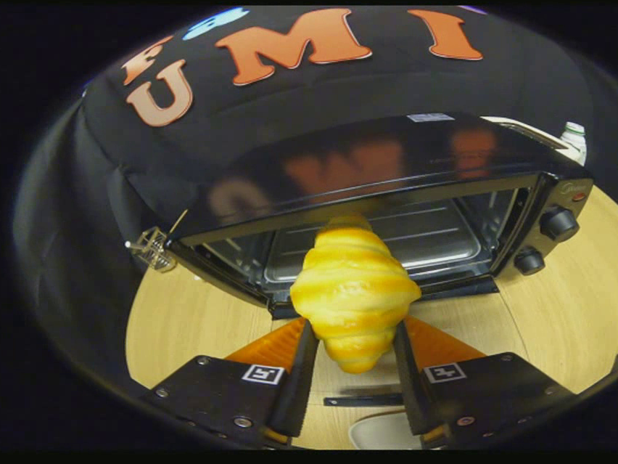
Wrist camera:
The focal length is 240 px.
### Please tell me the depth of point column 445, row 296 as seen from the camera.
23.3 cm.

### Is the metal rack near column 444, row 239 at less than 10 cm from the camera? Write 1 for yes and 0 for no.
0

### Say which is more distant from the camera: point column 217, row 338 or point column 355, row 383.
Point column 217, row 338 is the farther one.

